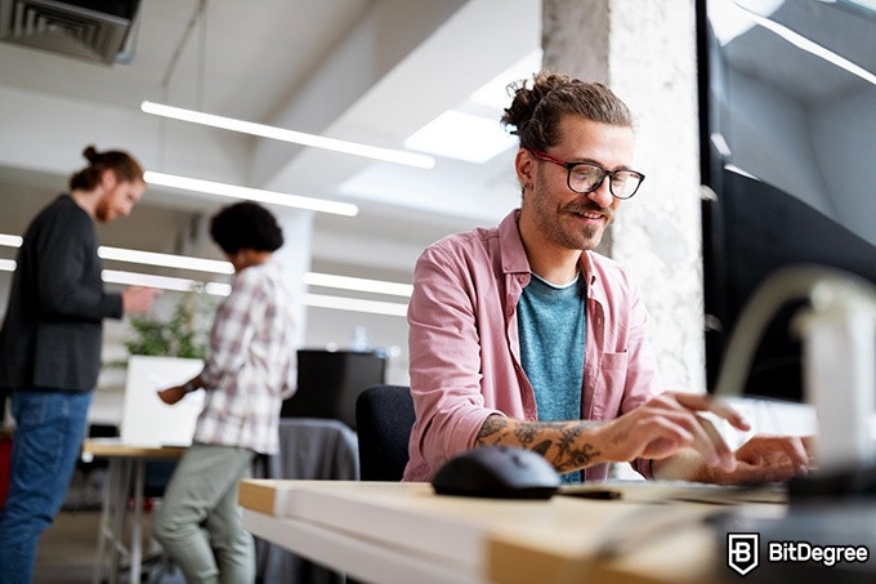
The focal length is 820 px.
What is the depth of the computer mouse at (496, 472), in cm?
61.4
